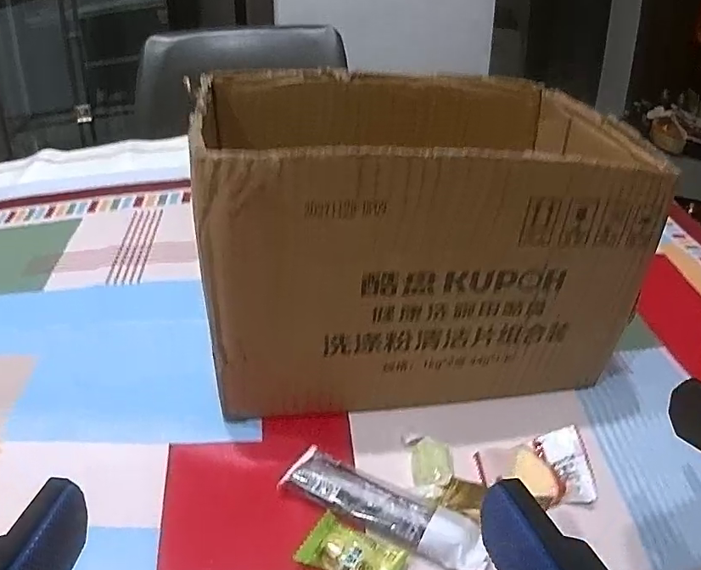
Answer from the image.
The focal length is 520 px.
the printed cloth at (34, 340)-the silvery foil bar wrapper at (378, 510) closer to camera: silvery foil bar wrapper
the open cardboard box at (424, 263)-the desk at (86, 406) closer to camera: open cardboard box
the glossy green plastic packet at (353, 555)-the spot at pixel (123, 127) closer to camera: glossy green plastic packet at (353, 555)
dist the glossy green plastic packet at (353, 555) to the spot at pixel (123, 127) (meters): 1.548
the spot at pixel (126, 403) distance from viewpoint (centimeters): 27.3
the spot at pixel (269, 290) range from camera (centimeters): 21.8
